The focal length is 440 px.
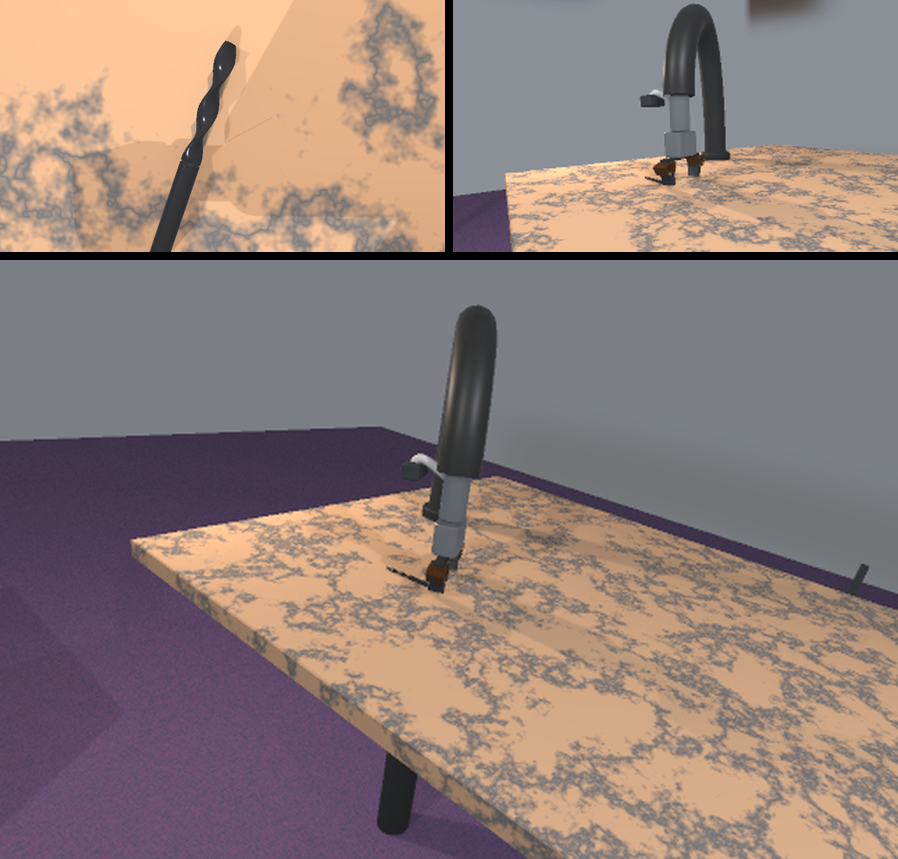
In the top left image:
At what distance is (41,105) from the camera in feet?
0.520

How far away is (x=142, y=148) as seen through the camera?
0.157 metres

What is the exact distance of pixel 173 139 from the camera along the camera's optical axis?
0.156 m

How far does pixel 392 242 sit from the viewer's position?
153mm

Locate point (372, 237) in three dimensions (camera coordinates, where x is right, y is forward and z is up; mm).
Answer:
(54, 154, -40)

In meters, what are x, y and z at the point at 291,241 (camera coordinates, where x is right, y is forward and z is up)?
(0.025, 0.155, -0.042)

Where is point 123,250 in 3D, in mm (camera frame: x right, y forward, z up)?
(-36, 159, -46)

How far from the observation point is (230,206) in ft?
0.512

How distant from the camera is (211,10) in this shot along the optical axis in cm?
15.4

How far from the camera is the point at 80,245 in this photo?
16.0 centimetres

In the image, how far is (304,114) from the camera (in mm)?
153

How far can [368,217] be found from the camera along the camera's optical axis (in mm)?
153
